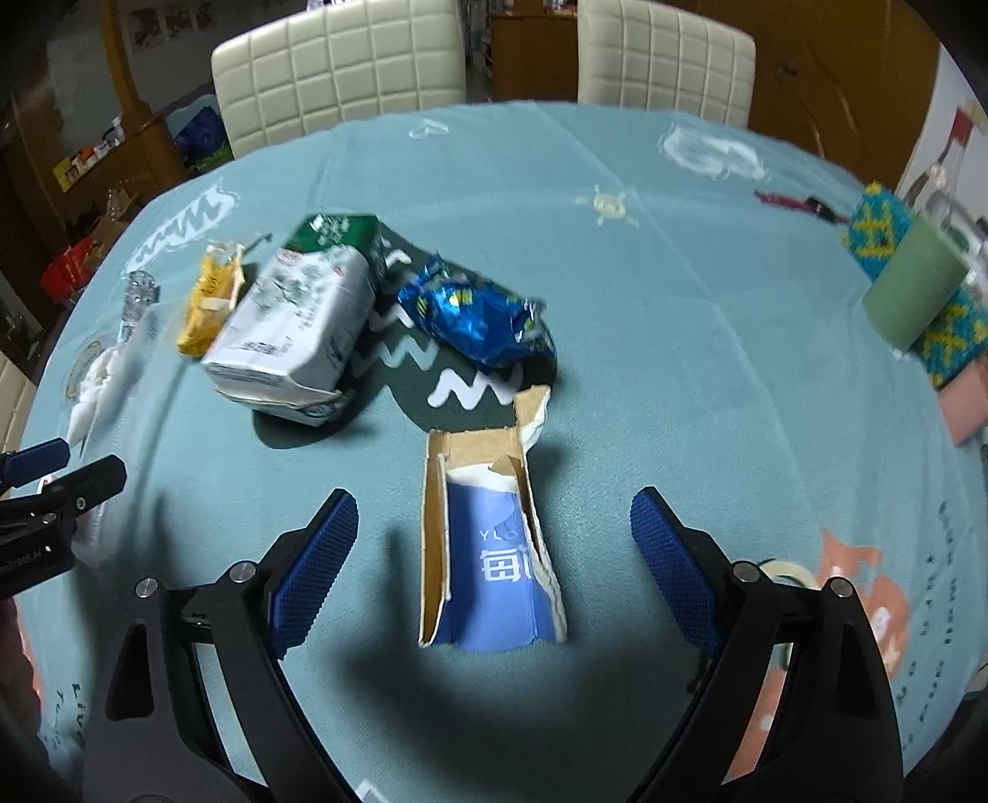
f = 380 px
Operator: Sweeping your eyes across the image from left to right, which do you reach first, the yellow packet at (221, 274) or the blue wrapper at (488, 324)?
Robot: the yellow packet
Operator: Viewed from the camera, which direction does the blue wrapper at (488, 324) move if it trades places with the yellow packet at (221, 274): left or right?
Robot: left
